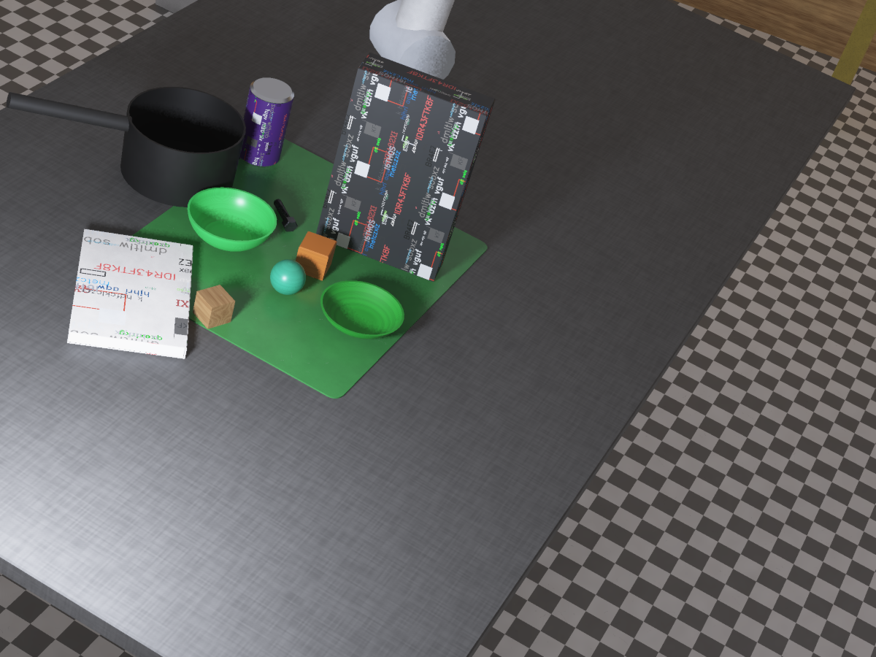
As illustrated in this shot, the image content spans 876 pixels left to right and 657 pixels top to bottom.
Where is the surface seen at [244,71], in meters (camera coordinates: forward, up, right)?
(2.586, 0.420, -0.316)

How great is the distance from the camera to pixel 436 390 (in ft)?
6.863

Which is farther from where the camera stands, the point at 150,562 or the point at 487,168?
the point at 487,168

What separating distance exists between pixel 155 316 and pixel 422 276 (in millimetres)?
421

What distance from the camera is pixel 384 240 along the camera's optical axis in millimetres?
2252

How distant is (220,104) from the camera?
2.324 meters

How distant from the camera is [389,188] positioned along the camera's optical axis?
2200 millimetres

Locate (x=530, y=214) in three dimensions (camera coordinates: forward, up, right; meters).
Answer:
(2.475, 0.179, 0.145)

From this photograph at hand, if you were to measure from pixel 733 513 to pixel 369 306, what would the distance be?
5.091 feet

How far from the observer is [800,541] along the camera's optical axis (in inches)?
136.03

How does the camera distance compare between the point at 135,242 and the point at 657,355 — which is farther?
the point at 657,355

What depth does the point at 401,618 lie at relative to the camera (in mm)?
1774

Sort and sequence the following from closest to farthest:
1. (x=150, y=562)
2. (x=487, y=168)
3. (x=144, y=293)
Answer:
(x=150, y=562) < (x=144, y=293) < (x=487, y=168)

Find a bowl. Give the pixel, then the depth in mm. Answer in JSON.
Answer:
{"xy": [231, 218], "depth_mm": 2253}

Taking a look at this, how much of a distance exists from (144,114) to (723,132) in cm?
108.0

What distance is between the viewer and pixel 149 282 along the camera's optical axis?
6.821 ft

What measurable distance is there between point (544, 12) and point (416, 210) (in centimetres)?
96.1

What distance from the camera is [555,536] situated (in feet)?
10.744

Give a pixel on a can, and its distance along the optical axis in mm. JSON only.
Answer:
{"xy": [266, 121], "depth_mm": 2326}
